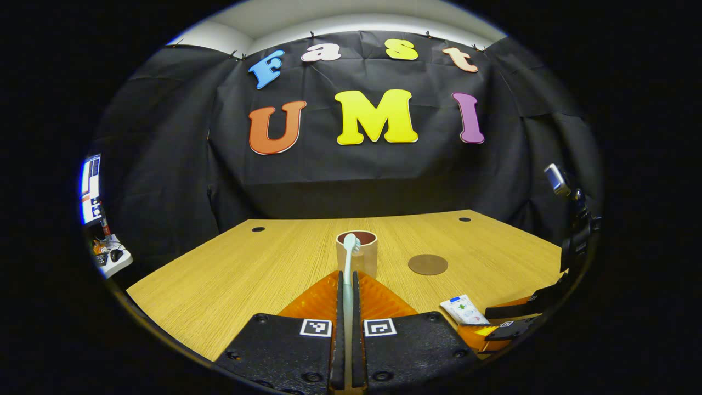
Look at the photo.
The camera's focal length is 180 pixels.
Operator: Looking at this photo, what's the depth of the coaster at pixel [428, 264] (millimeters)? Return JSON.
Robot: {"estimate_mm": 335}
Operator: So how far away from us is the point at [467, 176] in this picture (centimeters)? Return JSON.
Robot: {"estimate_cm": 66.1}
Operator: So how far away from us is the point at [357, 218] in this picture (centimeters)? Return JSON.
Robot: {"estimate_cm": 71.2}
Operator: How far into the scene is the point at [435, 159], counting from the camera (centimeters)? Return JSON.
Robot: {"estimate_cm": 65.2}
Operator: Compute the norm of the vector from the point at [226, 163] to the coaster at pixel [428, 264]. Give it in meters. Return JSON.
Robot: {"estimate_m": 0.893}
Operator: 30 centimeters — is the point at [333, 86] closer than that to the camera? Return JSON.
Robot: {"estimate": false}
